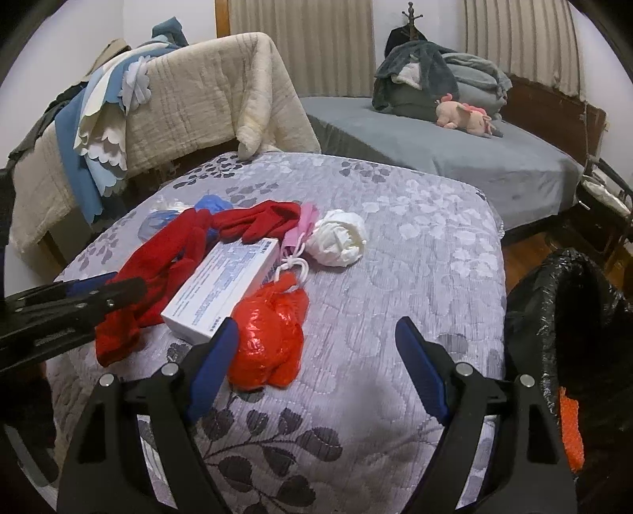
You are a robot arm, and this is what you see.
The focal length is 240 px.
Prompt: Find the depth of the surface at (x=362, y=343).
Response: 0.161 m.

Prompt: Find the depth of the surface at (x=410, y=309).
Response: 0.179 m.

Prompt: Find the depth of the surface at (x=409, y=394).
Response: 0.129 m.

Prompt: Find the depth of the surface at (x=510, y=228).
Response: 0.802 m.

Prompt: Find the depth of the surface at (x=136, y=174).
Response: 0.461 m.

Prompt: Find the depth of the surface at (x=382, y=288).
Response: 0.198 m.

